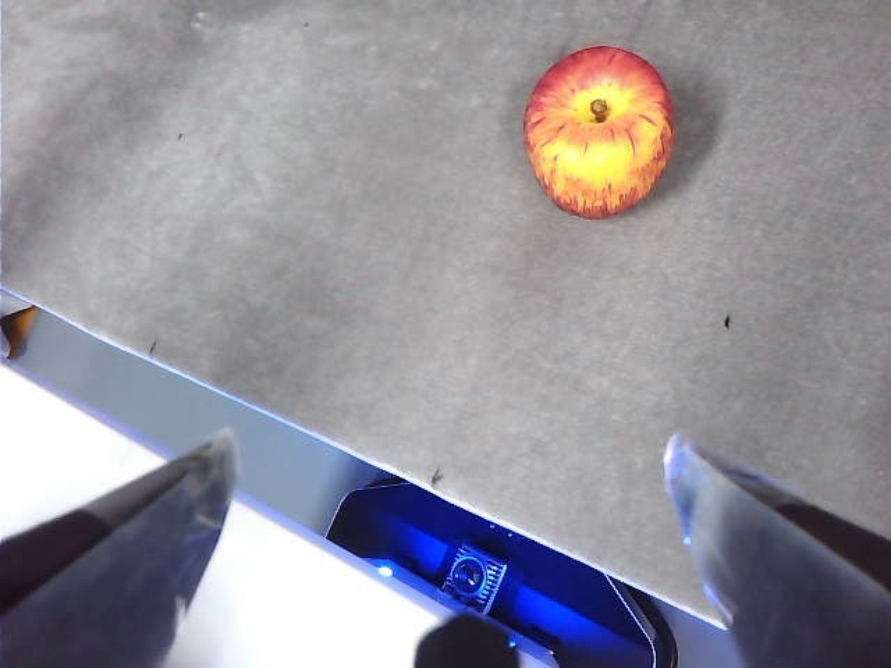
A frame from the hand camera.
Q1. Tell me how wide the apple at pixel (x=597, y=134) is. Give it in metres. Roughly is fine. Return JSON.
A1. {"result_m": 0.07}

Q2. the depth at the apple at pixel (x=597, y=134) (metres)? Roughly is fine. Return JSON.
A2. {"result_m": 0.28}

